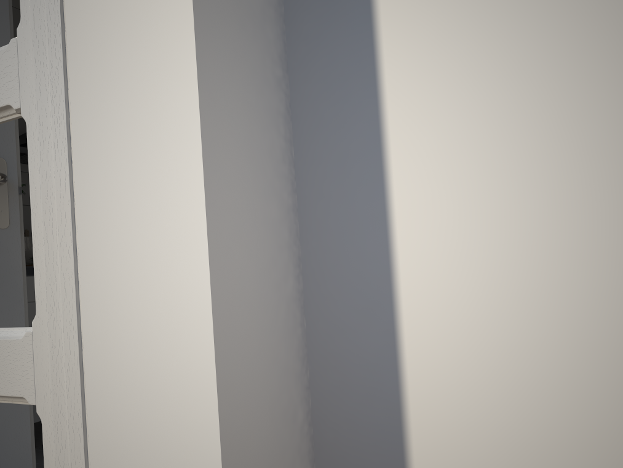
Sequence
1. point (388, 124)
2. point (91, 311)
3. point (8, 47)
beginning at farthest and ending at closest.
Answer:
1. point (8, 47)
2. point (388, 124)
3. point (91, 311)

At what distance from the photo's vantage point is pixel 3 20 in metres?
1.73

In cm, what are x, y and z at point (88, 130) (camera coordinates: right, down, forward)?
(-27, -13, 67)

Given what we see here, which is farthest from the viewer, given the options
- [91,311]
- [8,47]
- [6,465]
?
[6,465]

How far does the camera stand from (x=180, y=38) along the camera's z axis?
24.0 inches

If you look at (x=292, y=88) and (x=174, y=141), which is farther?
(x=292, y=88)

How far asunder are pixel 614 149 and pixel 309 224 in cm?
38

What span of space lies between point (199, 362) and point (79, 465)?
236mm

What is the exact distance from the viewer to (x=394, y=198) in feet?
2.32

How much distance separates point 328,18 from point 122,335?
1.64 ft

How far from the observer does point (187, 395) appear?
0.59 meters

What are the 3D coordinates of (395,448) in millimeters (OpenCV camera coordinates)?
(109, 278, 696)

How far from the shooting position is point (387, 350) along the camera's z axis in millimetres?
706

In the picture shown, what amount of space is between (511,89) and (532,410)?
0.37 metres

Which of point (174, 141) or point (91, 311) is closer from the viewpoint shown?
point (174, 141)

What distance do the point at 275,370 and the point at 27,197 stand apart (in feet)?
9.75

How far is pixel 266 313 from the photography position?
675mm

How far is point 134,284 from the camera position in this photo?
0.63 meters

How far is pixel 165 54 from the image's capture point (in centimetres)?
62

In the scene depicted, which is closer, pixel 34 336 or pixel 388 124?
pixel 388 124

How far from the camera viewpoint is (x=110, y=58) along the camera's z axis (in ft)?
2.16

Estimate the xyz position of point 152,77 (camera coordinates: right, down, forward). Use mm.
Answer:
(-180, -177, 627)

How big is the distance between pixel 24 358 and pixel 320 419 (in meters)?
0.45
